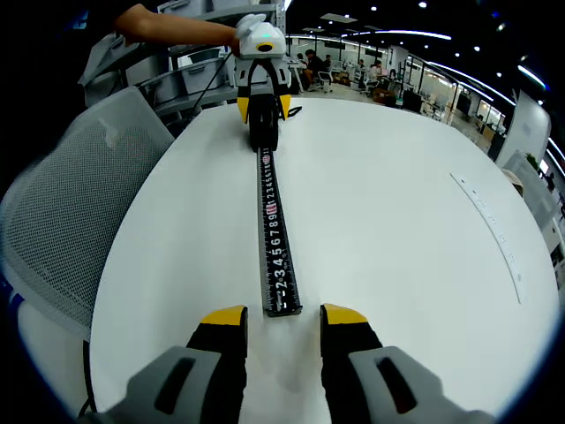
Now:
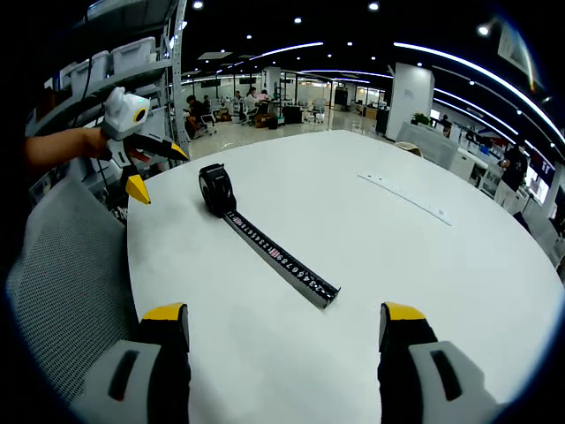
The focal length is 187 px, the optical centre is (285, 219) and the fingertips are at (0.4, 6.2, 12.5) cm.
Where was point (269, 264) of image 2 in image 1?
[257, 221]
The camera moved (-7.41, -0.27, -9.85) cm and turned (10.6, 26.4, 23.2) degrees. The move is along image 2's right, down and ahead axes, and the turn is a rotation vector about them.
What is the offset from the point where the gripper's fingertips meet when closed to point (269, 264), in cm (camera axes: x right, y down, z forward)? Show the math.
Match in image 1: (257, 221)
Lens distortion: small
Without the rotation = (257, 221) rotated by (-10.6, -26.4, -23.2) degrees = (167, 294)
Parallax in x = 167 − 269 = -102 px
Pixels from centre = 167 − 285 = -118 px
Depth = (focal length × move right − pixels from centre × move ahead) / parallax = (187 × (-7.41) − (-118) × (-9.85)) / (-102) = (-1385.67 − 1162.3) / (-102) = -2547.97 / (-102) = 25.0 cm
Right of the camera ≈ -2.2 cm
Down from the camera ≈ 6.2 cm
Offset = (right, down, depth) − fingertips = (-2.2, 6.2, 25.0) − (0.4, 6.2, 12.5) = (-2.6, 0.0, 12.5) cm
Between the fingers? no
